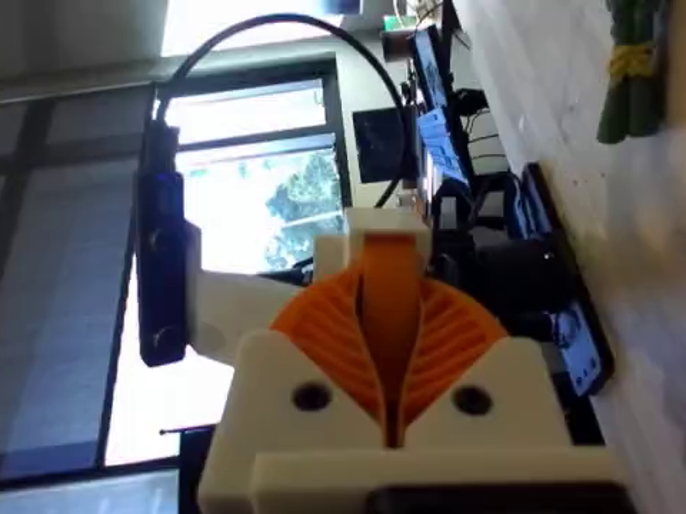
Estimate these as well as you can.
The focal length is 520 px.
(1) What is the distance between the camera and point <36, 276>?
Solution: 8.3 ft.
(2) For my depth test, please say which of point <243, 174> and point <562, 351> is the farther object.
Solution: Point <243, 174>.
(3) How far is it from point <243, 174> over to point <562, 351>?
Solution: 9.0 ft.
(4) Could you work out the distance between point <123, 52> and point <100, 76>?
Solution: 0.7 ft.
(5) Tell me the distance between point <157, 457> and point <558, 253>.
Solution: 6.8 ft.
